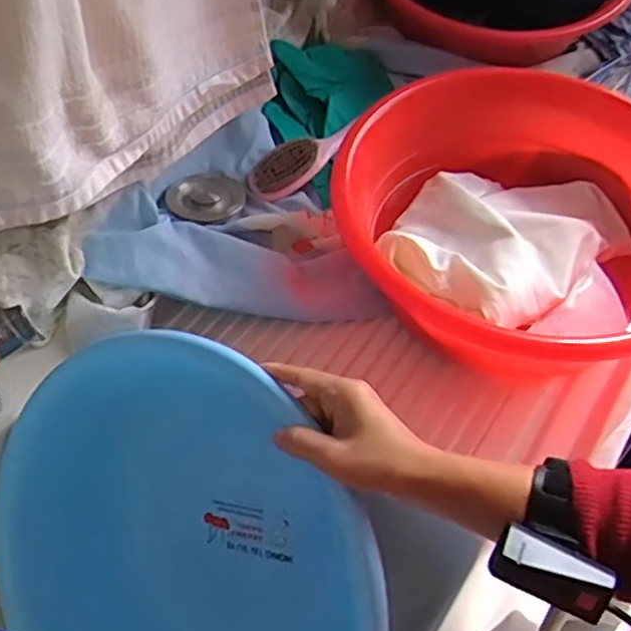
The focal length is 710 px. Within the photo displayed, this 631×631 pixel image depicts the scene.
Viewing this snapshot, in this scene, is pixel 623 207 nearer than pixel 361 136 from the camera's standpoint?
No

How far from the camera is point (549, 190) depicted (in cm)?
76.6

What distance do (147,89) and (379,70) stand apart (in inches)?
15.55

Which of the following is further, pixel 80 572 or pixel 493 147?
pixel 493 147

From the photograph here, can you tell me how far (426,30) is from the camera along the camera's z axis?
82.0 centimetres

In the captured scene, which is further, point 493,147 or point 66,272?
point 493,147

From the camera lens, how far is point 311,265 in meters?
0.685

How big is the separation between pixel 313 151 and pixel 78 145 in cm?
30.4

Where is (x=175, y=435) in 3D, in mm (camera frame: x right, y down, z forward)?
(-126, 108, 640)

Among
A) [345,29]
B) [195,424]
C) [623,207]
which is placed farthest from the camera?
[345,29]

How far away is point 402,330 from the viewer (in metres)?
0.676

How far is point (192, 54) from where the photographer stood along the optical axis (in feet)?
2.022

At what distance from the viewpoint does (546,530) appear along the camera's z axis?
17.22 inches

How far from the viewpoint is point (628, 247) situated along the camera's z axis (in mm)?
711

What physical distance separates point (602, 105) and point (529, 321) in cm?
24.4

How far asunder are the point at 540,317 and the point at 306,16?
1.547 ft

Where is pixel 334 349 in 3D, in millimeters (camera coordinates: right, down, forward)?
(19, 33, 688)

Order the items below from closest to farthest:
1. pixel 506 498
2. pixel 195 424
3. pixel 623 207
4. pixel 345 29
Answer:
pixel 506 498 < pixel 195 424 < pixel 623 207 < pixel 345 29

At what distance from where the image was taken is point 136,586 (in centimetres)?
66.5

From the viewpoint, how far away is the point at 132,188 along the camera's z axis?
68.0cm

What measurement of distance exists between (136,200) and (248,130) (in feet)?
0.564

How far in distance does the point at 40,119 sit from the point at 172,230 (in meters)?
0.244

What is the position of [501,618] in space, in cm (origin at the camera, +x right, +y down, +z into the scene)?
(13.4, 21.9, 51.1)
